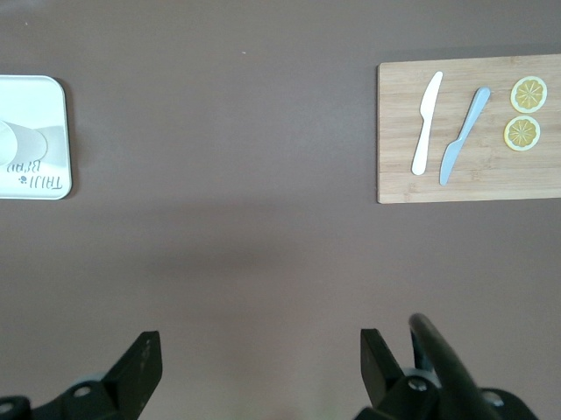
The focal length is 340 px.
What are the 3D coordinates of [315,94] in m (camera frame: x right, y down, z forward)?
(0.057, -0.204, 0.588)

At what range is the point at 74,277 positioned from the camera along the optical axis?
0.656m

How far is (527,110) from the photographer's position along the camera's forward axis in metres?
0.562

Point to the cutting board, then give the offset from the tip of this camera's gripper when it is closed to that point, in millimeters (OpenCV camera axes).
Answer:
(473, 187), offset (344, -101, 424)

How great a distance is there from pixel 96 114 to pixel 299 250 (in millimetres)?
443

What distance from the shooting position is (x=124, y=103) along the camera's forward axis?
602 millimetres

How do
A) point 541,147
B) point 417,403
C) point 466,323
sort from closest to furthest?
1. point 417,403
2. point 541,147
3. point 466,323

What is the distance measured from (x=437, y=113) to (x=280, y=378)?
0.576 meters

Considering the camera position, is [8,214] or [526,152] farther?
[8,214]

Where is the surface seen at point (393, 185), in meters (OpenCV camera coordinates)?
(0.193, -0.046, 0.593)

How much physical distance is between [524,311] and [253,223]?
535 millimetres

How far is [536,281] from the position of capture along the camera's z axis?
622 millimetres

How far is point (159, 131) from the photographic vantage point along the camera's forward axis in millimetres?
608

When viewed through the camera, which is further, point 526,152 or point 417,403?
point 526,152

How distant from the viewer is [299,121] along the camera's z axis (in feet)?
1.958

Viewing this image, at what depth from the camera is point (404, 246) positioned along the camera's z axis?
622 millimetres

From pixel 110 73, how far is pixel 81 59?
57mm

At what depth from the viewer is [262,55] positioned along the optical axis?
1.909 feet
